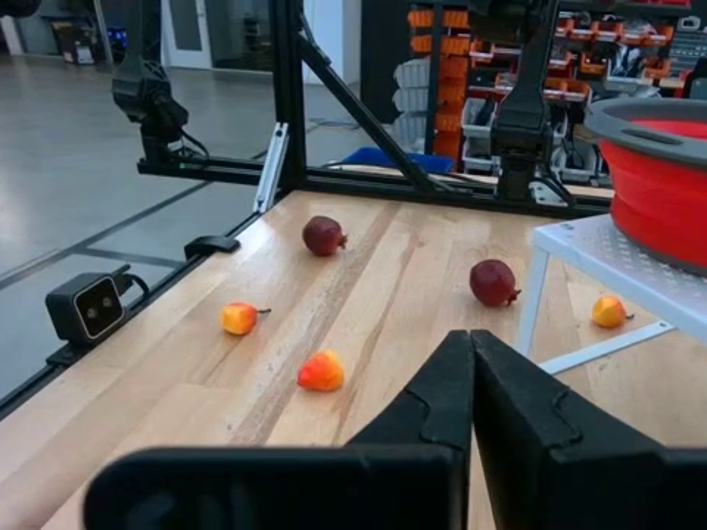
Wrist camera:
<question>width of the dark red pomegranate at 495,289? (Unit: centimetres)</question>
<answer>roughly 4.4 centimetres</answer>
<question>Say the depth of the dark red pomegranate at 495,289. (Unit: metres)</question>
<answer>Depth: 0.484 metres.</answer>
